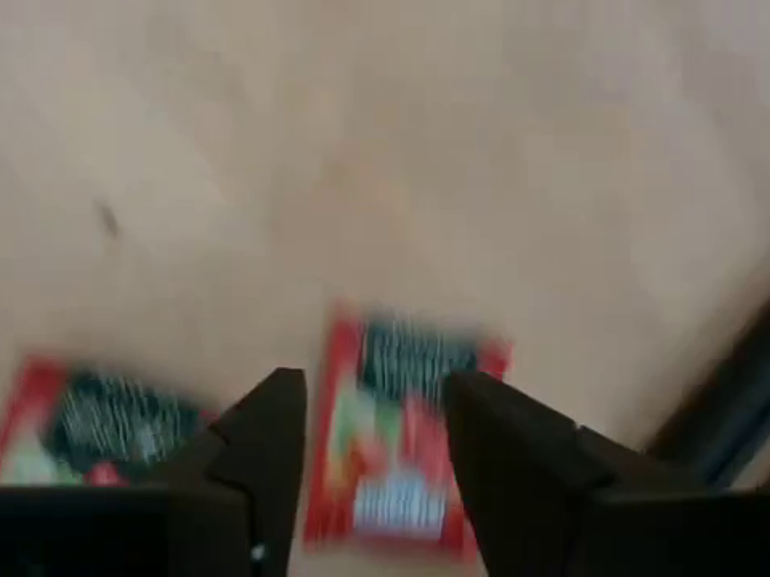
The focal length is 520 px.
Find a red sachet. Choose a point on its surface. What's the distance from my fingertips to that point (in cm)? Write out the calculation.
Where the fingertips would meet: pixel (376, 379), depth ≈ 10.9 cm
Red sachet: pixel (405, 409), depth ≈ 17.6 cm
Ahead = object depth − fingertip depth = 17.6 − 10.9 = 6.7 cm
Right of the fingertips ≈ 1.6 cm
Down from the fingertips ≈ 2.2 cm
Total distance = √(ahead² + right² + down²) = √(6.7² + 1.6² + 2.2²) = 7.2 cm
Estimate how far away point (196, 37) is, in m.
0.16
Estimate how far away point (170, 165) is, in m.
0.16
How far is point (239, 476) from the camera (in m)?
0.06
